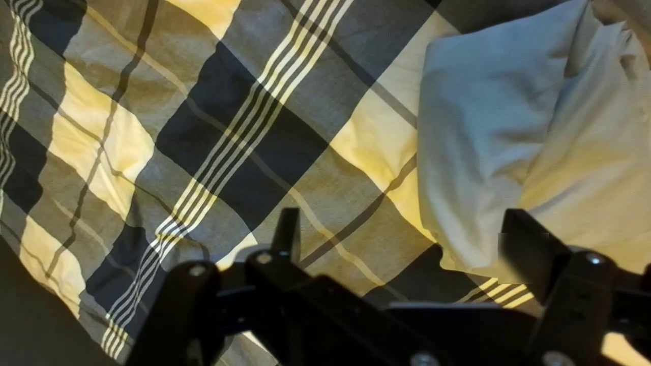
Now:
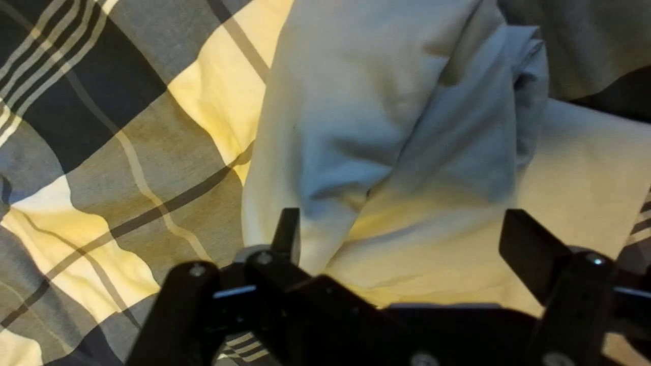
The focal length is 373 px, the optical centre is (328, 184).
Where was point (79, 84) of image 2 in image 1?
[260, 160]
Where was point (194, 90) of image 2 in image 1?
[349, 141]
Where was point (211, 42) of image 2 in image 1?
[363, 102]
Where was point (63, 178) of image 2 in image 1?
[250, 235]
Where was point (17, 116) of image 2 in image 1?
[214, 195]
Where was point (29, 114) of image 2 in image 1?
[223, 192]
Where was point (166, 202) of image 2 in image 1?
[336, 233]
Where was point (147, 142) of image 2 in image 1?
[313, 191]
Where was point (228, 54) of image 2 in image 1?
[376, 106]
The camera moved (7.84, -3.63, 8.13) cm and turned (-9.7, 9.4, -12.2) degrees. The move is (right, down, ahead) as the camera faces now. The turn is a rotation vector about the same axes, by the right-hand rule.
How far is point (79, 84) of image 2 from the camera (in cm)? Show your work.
In image 1: (260, 160)
Lens distortion: small
Corrected for the turn = (260, 160) rotated by (9.7, -9.4, 12.2) degrees = (206, 71)
Parallax in x = 206 - 79 = 127 px
Pixels from centre = 206 - 328 = -122 px
Depth = (focal length * move right - pixels from centre * move ahead) / parallax = (373 * 7.84 - (-122) * 8.13) / 127 = (2924.32 - (-991.86)) / 127 = 3916.18 / 127 = 30.8 cm
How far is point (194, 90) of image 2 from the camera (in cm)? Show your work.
In image 1: (349, 141)
Lens distortion: small
Corrected for the turn = (349, 141) rotated by (9.7, -9.4, 12.2) degrees = (303, 74)
Parallax in x = 303 - 194 = 109 px
Pixels from centre = 303 - 328 = -25 px
Depth = (focal length * move right - pixels from centre * move ahead) / parallax = (373 * 7.84 - (-25) * 8.13) / 109 = (2924.32 - (-203.25)) / 109 = 3127.57 / 109 = 28.7 cm
